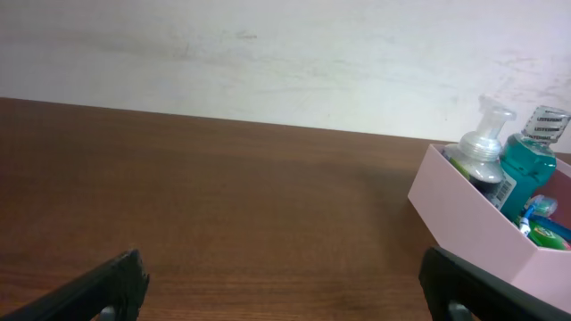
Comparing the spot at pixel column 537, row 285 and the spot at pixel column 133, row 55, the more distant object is the spot at pixel column 133, row 55.
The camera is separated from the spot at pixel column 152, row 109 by 60.7 cm.
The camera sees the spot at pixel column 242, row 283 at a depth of 28.0 cm.
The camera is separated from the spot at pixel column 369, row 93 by 61.0 cm.
